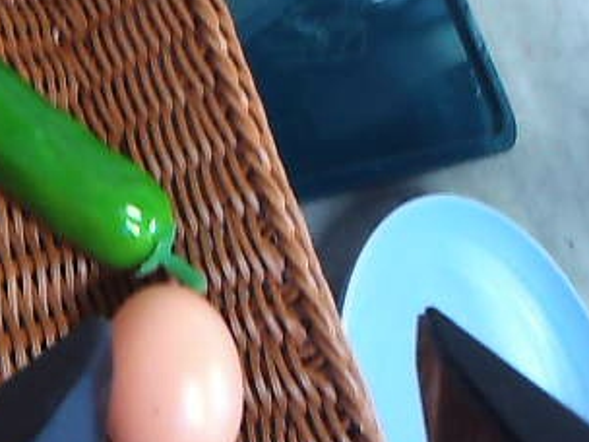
**Find the distance between the point at [326, 260] and the camera. I need it in cm. No need to be exact.**
39 cm

**Find the distance between the dark brown wicker basket near [272, 239] and the camera. I need it in cm. No need to be exact.**
30 cm

**Find the distance between the point at [171, 57] and the camera. I need it in cm. No need to be exact.**
31 cm

**Find the distance between the point at [522, 35] and the camera. I need it in cm. No need to be exact.**
58 cm

**Find the distance between the small pinkish-brown egg near [175, 388] and the camera. I need it in cm. No need to be exact.**
26 cm

**Find the distance between the point at [107, 138] and the camera. I need it in cm. No need to be exact.**
31 cm

**What's the 3D distance the point at [326, 260] to the dark brown wicker basket near [272, 239] in cm? No need to be exact.**
10 cm

